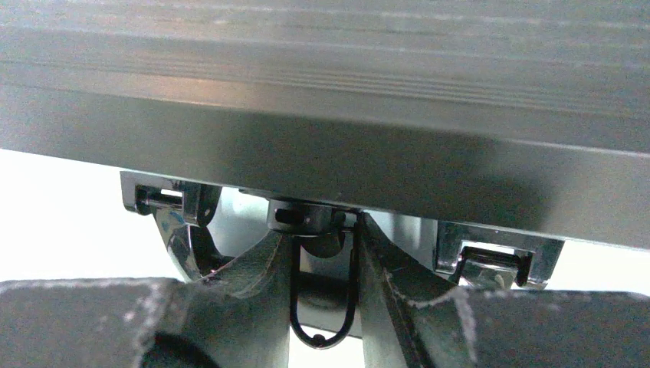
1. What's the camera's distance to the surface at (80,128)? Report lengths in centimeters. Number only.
8.7
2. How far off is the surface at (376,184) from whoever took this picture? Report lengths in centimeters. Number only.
7.6
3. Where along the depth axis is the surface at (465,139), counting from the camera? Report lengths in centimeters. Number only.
6.8
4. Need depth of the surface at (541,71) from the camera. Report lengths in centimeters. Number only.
7.0
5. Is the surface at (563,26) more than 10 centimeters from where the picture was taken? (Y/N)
N.
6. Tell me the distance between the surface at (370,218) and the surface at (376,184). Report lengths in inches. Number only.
1.9
